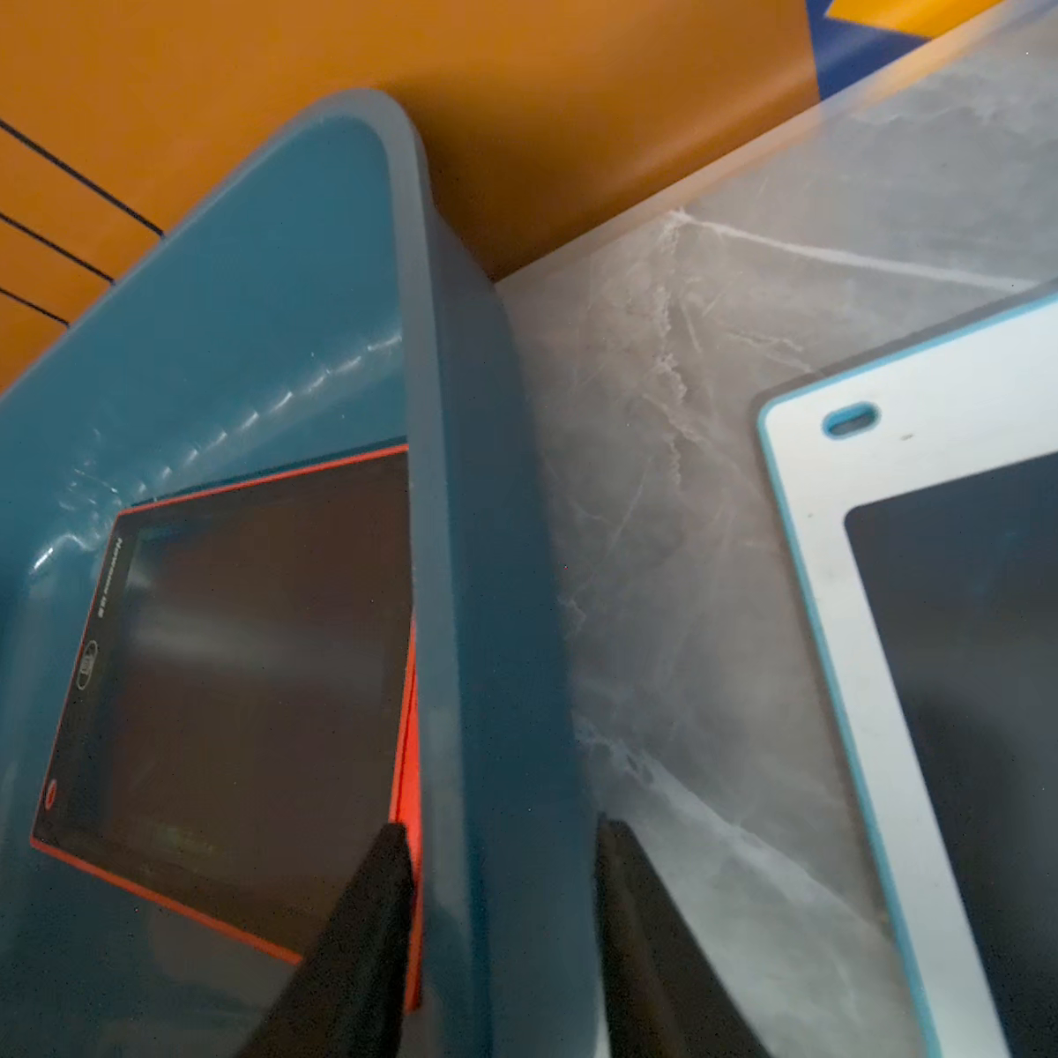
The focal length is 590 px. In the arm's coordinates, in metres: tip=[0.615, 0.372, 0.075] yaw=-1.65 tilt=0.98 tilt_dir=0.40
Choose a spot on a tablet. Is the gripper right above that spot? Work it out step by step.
Tablet: pixel (231, 773)
Going straight down, the gripper lands at: (507, 855)
Error right in the image: about -0.148 m
Error up in the image: about 0.008 m
Image right, in the arm's axes = (cos(yaw), sin(yaw)) = (cos(-1.65), sin(-1.65)) = (-0.079, -0.997)
Image up, in the arm's axes = (-sin(yaw), cos(yaw)) = (0.997, -0.079)
Move = error right * image right + error up * image up = -0.148 * (-0.079, -0.997) + 0.008 * (0.997, -0.079) = (0.020, 0.147) m
New position = tip + move = (0.615, 0.372) + (0.020, 0.147) = (0.635, 0.519) m
Length of the move = sqrt(0.020^2 + 0.147^2) = 0.148 m
Lined up (within 0.02 m)? 0.148 >= 0.02, so no
